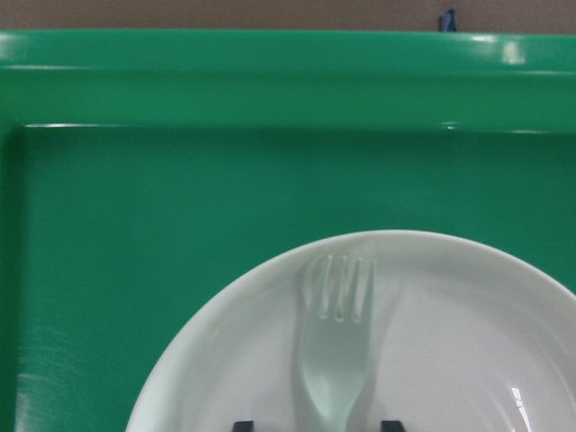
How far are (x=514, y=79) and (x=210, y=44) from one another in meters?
0.10

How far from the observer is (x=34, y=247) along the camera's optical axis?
164 millimetres

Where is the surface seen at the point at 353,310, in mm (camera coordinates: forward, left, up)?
(156, -24, -35)

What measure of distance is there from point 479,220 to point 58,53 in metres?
0.16

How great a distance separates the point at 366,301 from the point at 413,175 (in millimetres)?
53

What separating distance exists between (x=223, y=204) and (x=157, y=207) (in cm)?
2.6

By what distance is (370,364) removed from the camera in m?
0.16

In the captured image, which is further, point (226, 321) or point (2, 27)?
point (2, 27)

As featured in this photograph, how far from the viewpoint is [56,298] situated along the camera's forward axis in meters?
0.16

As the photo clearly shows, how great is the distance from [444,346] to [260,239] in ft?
0.27

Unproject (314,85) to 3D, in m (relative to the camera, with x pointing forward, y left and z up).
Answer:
(0.141, -0.009, 0.045)

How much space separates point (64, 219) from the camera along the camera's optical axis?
165 mm

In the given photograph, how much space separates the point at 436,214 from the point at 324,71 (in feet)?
0.24

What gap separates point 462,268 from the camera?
152mm

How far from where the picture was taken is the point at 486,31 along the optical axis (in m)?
0.17

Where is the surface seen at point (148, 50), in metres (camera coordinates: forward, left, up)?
(0.134, 0.045, 0.054)

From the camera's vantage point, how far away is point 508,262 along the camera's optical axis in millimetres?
147

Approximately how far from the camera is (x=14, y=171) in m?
0.16

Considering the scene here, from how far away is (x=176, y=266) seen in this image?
0.17m
